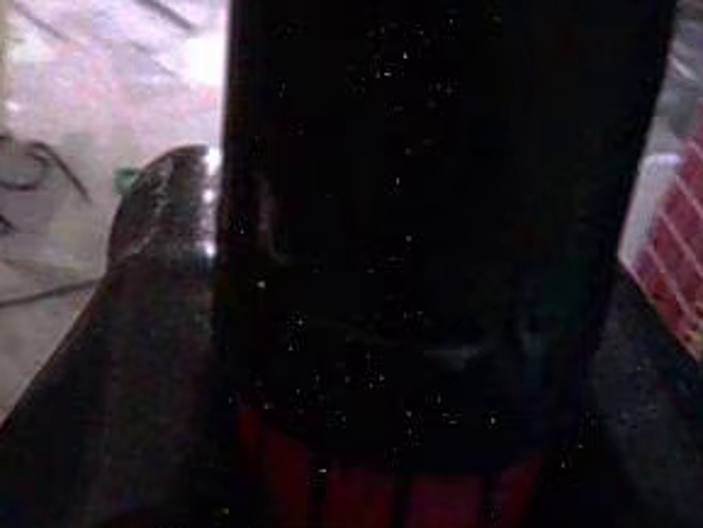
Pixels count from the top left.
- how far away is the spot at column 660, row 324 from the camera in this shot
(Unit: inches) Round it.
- 3 inches
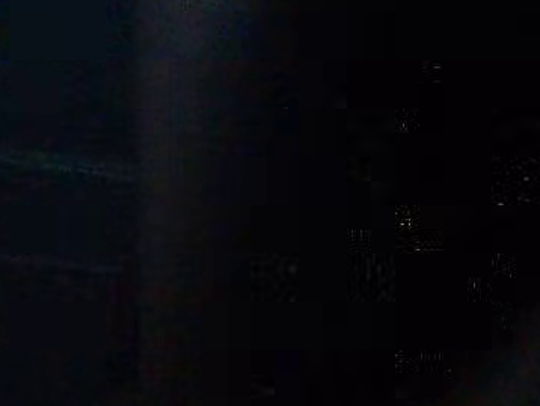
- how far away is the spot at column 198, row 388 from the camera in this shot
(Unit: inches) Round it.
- 3 inches
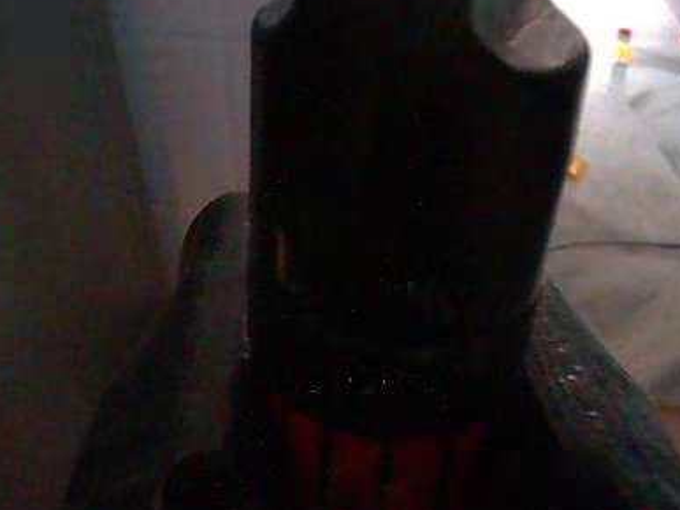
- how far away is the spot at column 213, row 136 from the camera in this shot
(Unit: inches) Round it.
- 30 inches
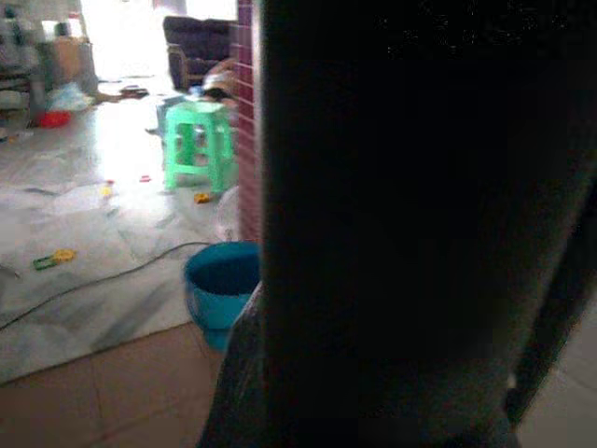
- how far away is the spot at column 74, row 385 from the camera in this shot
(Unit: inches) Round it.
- 34 inches
